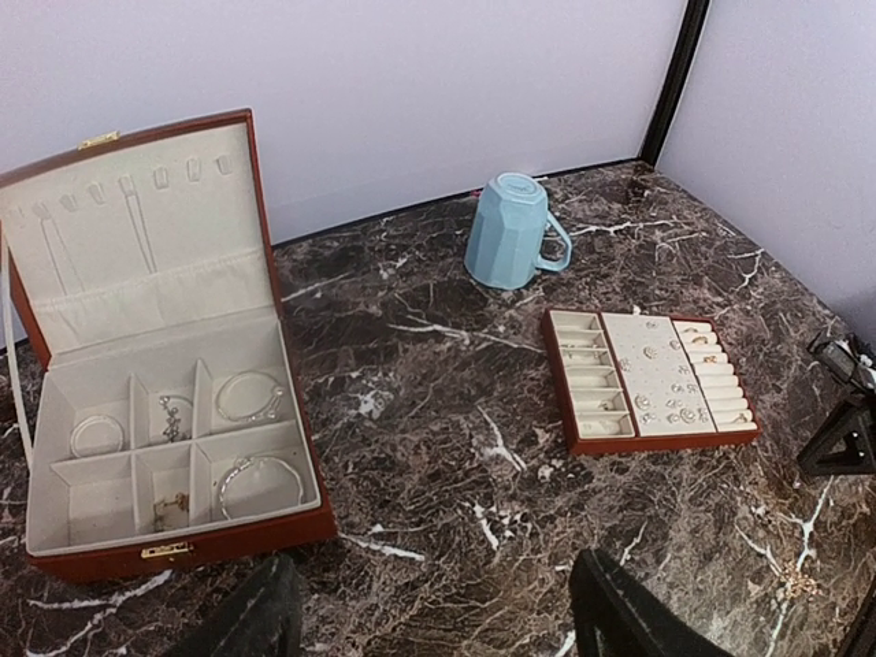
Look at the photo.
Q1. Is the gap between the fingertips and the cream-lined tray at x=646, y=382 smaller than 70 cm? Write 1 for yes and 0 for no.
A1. 1

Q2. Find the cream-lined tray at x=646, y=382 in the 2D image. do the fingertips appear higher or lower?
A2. lower

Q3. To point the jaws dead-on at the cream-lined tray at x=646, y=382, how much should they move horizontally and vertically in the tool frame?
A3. 20.5 cm to the right, 12.5 cm down

